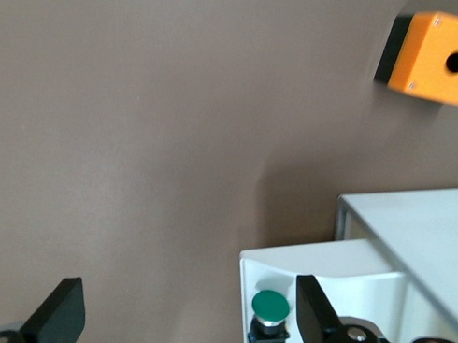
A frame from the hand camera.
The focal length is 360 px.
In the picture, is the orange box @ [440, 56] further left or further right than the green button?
right
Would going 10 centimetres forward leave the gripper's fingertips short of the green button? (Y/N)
Y.
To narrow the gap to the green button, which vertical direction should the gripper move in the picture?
down
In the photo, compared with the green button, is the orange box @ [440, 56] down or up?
up
